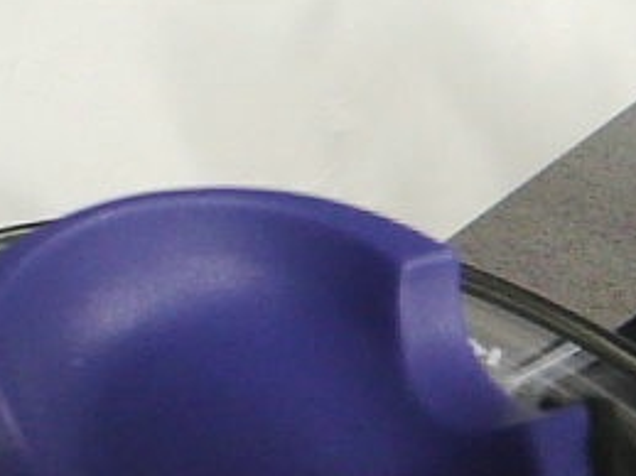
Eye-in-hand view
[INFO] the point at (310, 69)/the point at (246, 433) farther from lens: point at (310, 69)
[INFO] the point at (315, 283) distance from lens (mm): 118
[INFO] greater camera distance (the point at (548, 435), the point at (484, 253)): point at (484, 253)
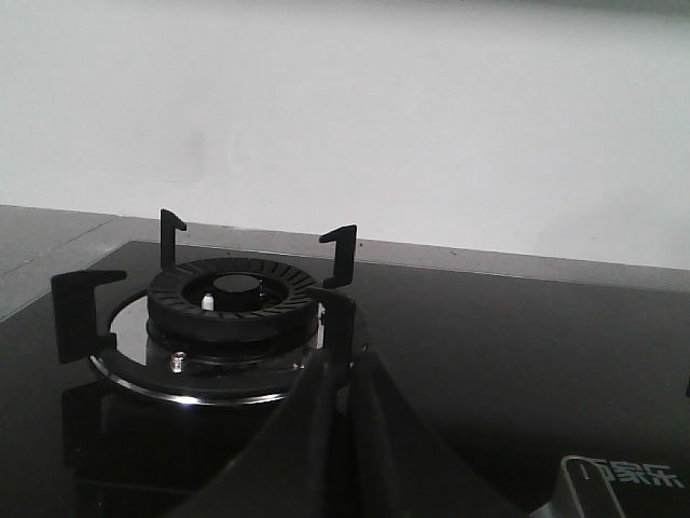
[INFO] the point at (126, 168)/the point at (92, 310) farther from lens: point at (126, 168)
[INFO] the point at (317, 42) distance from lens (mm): 551
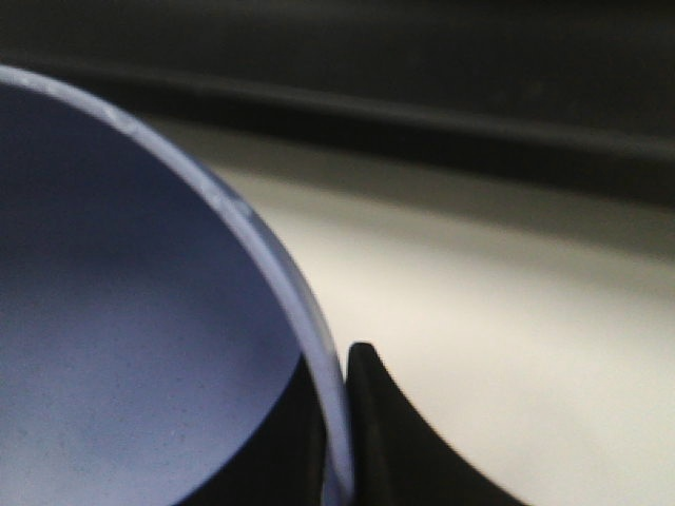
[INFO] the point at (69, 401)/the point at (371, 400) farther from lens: point at (69, 401)
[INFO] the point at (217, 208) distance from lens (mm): 105
